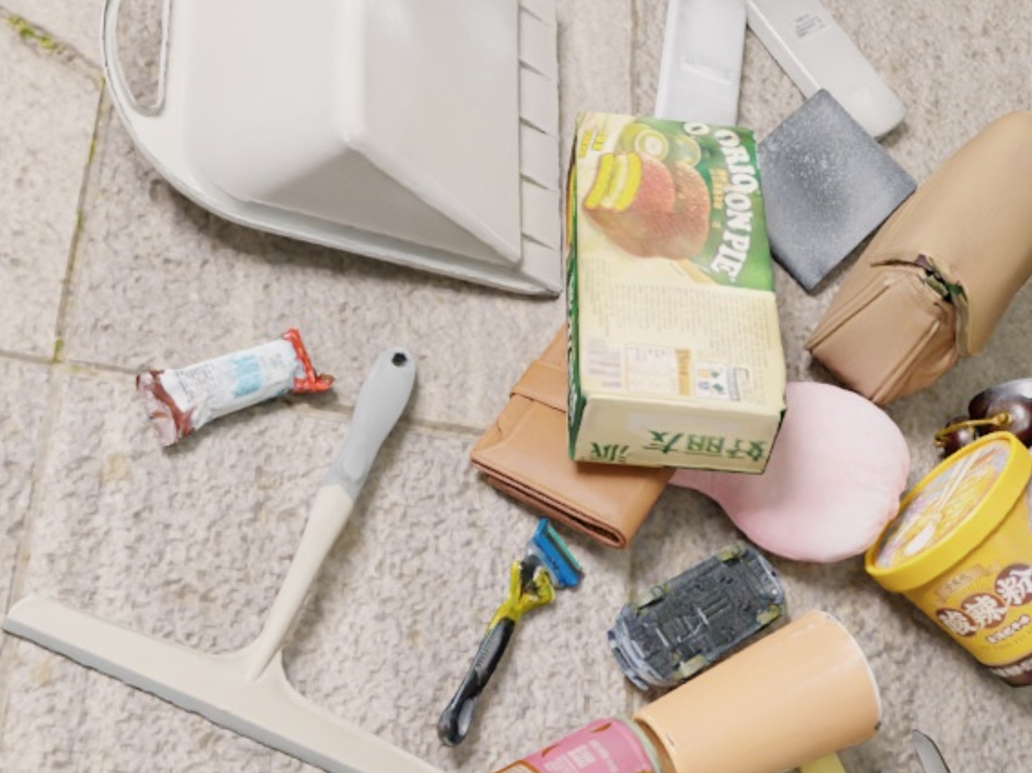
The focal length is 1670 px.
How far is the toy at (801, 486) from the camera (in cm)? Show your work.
Opposite edges: (671, 482), (908, 448)
True size across the line of sight ≈ 14.5 cm
Apparent size = √((908 − 671)² + (482 − 448)²) = 239 px
Depth = focal length × true size / apparent size = 1670 × 14.5 / 239 = 101.3 cm
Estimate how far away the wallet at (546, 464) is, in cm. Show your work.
Opposite edges: (510, 394), (660, 496)
True size across the line of sight ≈ 10.5 cm
Apparent size = √((660 − 510)² + (496 − 394)²) = 181 px
Depth = focal length × true size / apparent size = 1670 × 10.5 / 181 = 96.9 cm
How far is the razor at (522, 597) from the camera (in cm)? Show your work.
Opposite edges: (564, 541), (443, 742)
True size across the line of sight ≈ 12.8 cm
Apparent size = √((564 − 443)² + (742 − 541)²) = 235 px
Depth = focal length × true size / apparent size = 1670 × 12.8 / 235 = 91.0 cm
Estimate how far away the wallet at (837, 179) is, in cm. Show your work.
Opposite edges: (771, 254), (882, 145)
True size across the line of sight ≈ 10.4 cm
Apparent size = √((882 − 771)² + (254 − 145)²) = 156 px
Depth = focal length × true size / apparent size = 1670 × 10.4 / 156 = 111.3 cm
